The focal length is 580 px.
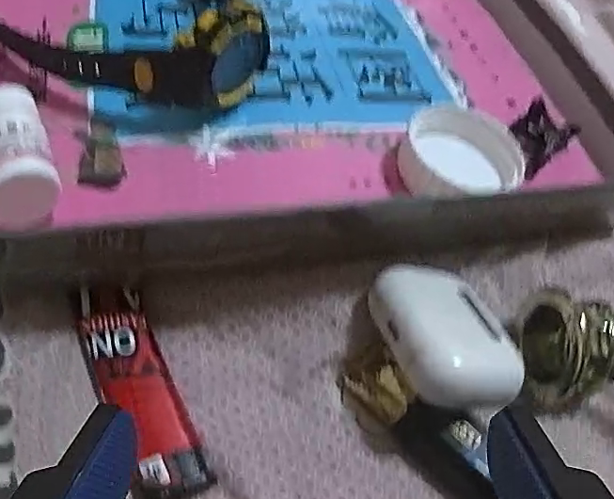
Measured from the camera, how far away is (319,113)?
0.242 metres

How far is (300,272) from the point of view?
208mm

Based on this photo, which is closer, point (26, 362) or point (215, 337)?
point (26, 362)

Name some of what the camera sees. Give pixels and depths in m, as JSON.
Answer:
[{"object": "shallow grey tray", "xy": [272, 241], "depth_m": 0.184}, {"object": "black-and-yellow watch", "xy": [215, 48], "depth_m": 0.199}, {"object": "white earbud case", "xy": [446, 335], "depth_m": 0.176}, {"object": "white cap", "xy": [460, 161], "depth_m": 0.234}, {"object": "dark hair clip", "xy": [544, 128], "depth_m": 0.249}, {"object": "brass fitting", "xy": [573, 349], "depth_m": 0.187}]

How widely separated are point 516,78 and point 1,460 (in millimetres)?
295

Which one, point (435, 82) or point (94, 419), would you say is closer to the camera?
point (94, 419)

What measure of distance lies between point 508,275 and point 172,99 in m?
0.149

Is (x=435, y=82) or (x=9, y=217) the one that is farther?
(x=435, y=82)

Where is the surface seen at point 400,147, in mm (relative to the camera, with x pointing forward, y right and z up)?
(241, 39, 43)

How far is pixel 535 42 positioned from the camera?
298 mm

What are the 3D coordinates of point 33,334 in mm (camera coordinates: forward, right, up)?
(175, -90, -28)

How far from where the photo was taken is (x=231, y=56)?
0.684 ft

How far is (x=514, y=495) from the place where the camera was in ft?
0.322

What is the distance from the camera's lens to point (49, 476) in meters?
0.085

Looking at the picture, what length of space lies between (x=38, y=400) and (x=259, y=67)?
15.1 centimetres

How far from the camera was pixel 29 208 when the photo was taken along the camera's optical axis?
0.568 feet

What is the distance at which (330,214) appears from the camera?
178 millimetres

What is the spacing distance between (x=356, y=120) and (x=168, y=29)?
0.326ft
